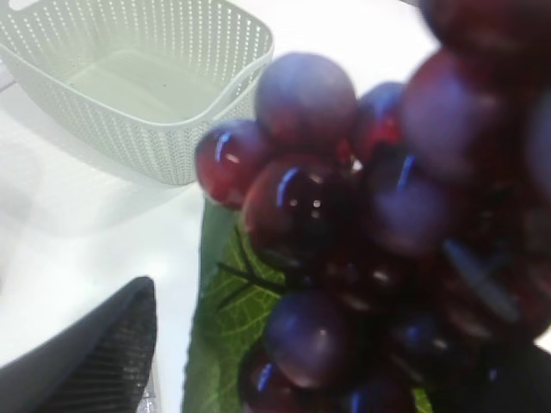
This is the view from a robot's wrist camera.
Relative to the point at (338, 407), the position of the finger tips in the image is higher.
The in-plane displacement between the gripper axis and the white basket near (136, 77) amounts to 0.146m to the left and 0.028m up.
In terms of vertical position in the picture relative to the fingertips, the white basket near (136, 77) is further up.
